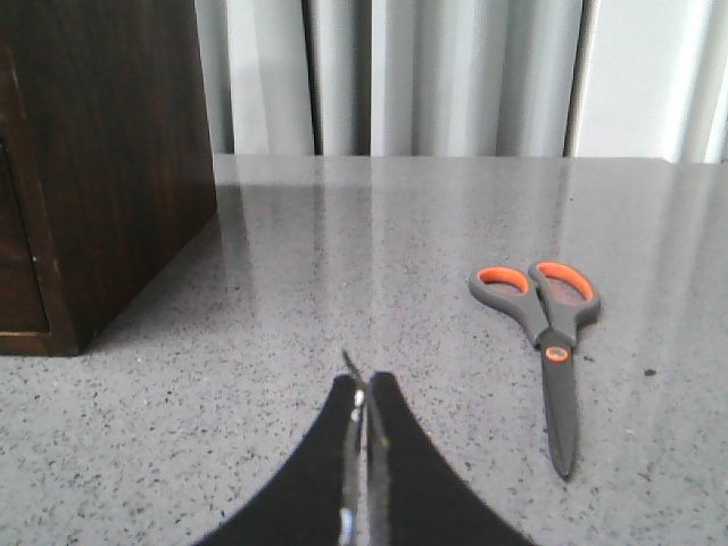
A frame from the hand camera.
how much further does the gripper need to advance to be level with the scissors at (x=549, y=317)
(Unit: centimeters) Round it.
19 cm.
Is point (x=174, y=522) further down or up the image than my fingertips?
Down.
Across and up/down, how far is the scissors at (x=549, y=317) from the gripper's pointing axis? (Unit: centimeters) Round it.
Right 11 cm; down 7 cm.
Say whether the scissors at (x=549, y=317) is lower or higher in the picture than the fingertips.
Higher.
